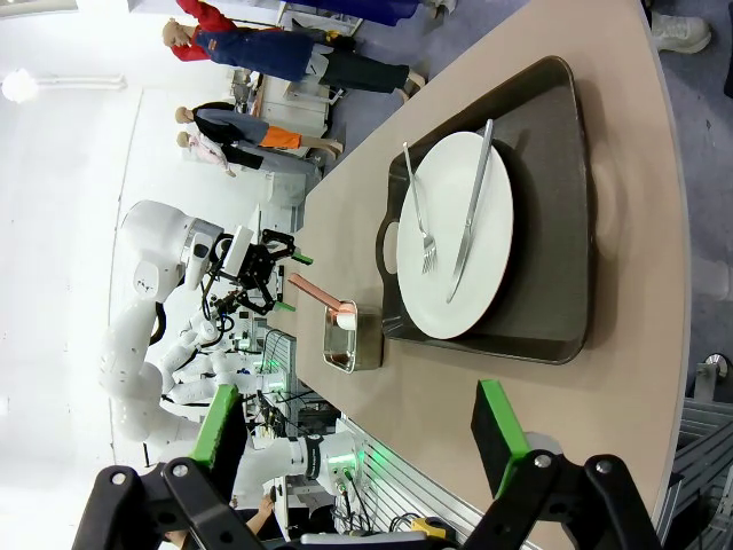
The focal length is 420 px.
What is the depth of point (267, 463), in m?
1.05
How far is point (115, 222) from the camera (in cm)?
477.8
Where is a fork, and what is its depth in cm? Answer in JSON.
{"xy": [428, 243], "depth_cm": 56.0}
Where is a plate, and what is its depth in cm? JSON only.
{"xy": [447, 172], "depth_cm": 52.7}
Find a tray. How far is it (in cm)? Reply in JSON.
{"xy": [535, 320], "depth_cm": 38.6}
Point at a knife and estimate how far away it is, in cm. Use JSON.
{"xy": [464, 249], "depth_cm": 48.0}
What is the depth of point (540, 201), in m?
0.39
